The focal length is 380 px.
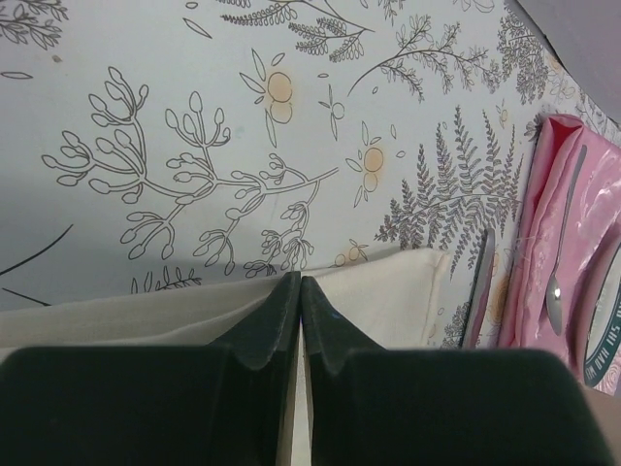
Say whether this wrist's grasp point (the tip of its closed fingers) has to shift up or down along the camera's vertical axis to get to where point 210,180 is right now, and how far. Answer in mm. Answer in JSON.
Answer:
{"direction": "up", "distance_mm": 37}

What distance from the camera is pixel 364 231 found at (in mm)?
177

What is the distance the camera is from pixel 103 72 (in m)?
0.100

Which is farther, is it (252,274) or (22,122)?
(252,274)

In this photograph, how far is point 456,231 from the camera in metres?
0.230

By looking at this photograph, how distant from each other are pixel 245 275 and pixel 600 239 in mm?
428

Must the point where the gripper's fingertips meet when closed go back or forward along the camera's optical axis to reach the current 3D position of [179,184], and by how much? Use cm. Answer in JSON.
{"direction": "back", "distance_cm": 3.1}

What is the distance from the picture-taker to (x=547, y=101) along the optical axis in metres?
0.276

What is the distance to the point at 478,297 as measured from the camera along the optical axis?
0.265 metres

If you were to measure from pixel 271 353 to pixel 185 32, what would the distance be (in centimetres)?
9.5

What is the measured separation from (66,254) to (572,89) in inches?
14.43

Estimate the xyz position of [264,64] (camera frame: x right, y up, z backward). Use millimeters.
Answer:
(-13, 58, -129)

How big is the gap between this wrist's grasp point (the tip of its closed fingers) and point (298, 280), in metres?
0.013

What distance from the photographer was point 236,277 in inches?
5.46

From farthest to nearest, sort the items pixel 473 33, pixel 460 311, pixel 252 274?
pixel 460 311, pixel 473 33, pixel 252 274

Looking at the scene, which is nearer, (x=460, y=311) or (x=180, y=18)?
(x=180, y=18)

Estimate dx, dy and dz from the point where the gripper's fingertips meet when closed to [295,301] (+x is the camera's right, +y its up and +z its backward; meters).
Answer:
(-0.001, -0.001, 0.038)

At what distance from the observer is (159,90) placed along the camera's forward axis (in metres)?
0.110

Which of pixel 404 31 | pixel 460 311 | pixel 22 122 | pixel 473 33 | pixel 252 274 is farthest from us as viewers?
pixel 460 311

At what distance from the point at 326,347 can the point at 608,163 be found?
42.4cm

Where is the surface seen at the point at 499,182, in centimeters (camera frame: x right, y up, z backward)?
(13.1, 3.7, -25.3)

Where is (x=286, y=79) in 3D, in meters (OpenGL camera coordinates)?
(-0.006, 0.056, -0.135)

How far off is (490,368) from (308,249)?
0.126 meters

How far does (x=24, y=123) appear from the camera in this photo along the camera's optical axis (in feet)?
0.301

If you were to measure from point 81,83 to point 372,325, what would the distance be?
0.160m

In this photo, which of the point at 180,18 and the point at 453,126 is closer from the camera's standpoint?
the point at 180,18

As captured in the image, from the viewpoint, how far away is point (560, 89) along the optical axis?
11.24 inches
